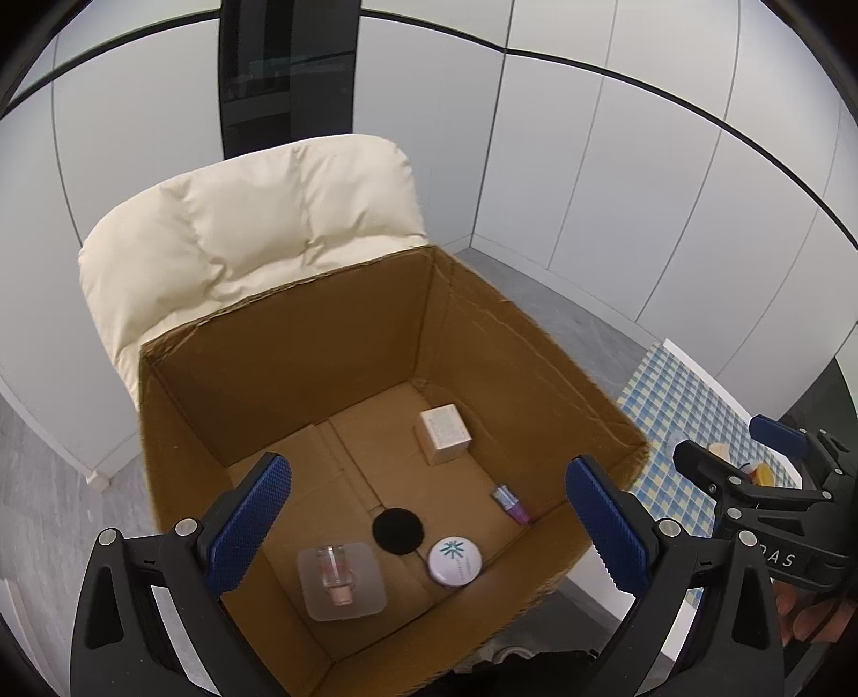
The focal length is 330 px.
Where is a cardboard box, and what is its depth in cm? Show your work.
Pixel: (442, 434)
Edges: (430, 409), (453, 458)
Size in the image = sqrt((453 - 430)^2 + (458 - 409)^2) = 54 px
True size ≈ 6.5 cm
Distance = focal length * true size / size in the image = 330 * 6.5 / 54 = 39.7 cm
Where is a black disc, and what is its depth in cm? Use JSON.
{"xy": [397, 531], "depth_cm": 31.9}
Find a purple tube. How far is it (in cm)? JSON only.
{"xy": [502, 495], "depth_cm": 36.0}
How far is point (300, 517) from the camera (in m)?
0.320
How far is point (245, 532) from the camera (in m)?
0.072
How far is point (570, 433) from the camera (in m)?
0.266
